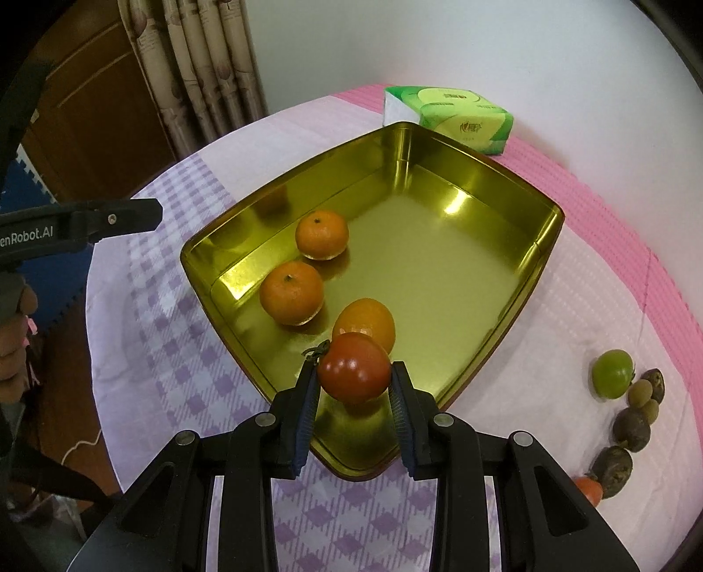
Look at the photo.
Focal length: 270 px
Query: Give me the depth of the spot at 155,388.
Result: 15.5 cm.
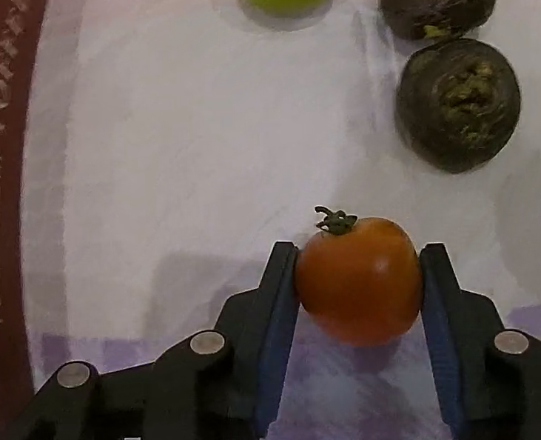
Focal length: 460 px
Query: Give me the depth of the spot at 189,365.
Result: 8.2 cm.
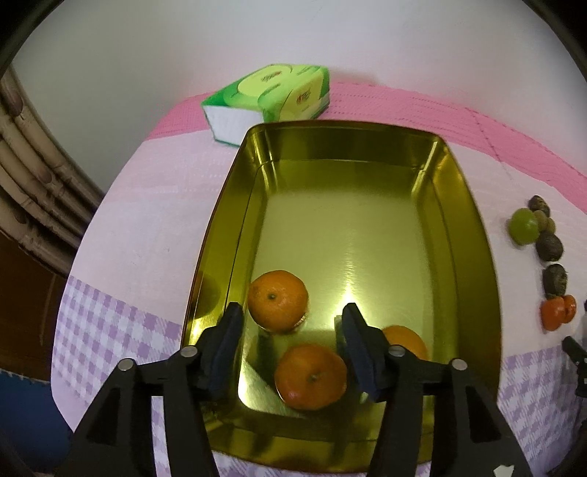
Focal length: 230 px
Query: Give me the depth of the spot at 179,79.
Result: 31.8 cm.
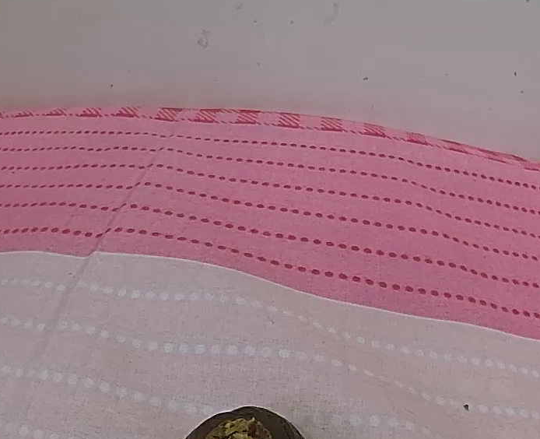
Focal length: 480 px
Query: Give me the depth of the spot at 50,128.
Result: 28.3 cm.
